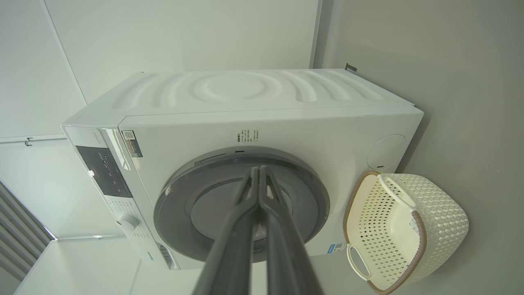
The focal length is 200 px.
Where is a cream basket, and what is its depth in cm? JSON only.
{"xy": [434, 221], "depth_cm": 37.4}
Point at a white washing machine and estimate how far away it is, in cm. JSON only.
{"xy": [307, 126], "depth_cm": 43.3}
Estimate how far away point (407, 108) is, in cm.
47.9
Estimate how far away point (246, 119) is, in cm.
40.9
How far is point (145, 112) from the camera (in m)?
0.412
